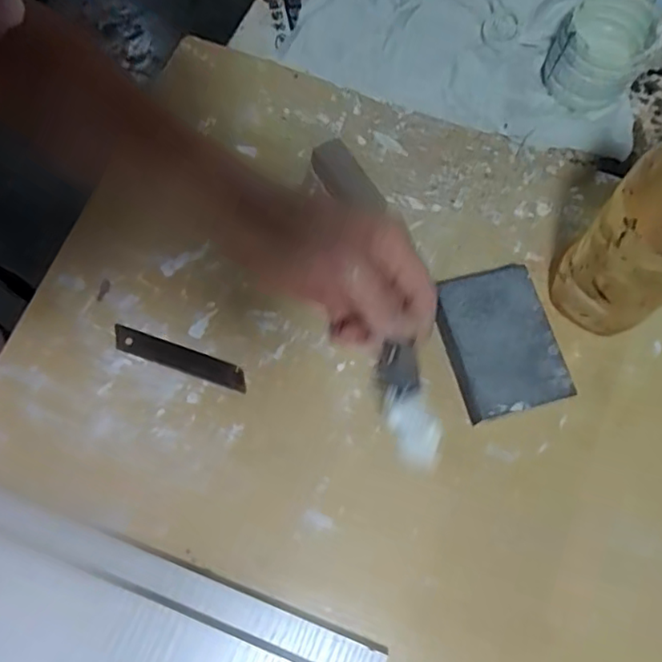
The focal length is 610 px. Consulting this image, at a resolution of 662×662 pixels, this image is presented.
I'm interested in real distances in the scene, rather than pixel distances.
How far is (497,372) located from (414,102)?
24.6cm

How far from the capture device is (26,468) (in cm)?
39.4

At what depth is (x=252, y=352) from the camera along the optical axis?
0.432m

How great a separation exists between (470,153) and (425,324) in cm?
20.4

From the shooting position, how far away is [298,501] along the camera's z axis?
401 mm

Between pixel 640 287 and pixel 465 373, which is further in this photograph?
pixel 465 373

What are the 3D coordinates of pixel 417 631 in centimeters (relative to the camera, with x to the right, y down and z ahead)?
(5.4, 18.6, 37.8)

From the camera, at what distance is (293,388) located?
425 mm

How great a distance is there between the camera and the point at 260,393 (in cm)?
42.4

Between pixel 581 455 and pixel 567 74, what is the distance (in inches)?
12.11

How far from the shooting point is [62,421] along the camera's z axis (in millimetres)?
409

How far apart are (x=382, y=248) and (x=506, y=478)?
0.599 feet

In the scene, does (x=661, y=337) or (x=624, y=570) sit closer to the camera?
(x=624, y=570)

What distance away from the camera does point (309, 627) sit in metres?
0.367

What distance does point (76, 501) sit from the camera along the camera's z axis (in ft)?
1.279

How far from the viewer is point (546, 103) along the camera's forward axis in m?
0.522

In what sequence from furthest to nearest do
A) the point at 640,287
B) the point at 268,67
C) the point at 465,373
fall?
the point at 268,67 > the point at 465,373 > the point at 640,287

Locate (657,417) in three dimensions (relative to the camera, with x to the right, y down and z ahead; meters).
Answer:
(0.230, 0.061, 0.429)

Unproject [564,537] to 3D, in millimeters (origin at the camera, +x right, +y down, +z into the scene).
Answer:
(153, 135, 401)

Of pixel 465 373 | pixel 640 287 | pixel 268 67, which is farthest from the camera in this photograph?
pixel 268 67

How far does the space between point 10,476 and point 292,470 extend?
180mm

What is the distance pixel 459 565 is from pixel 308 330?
185mm

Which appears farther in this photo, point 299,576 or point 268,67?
point 268,67
